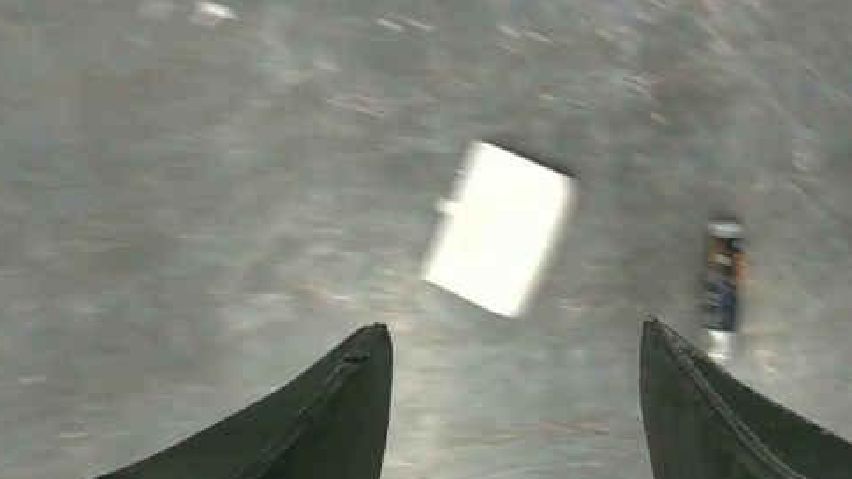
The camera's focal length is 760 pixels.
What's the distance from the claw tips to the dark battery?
0.10 metres.
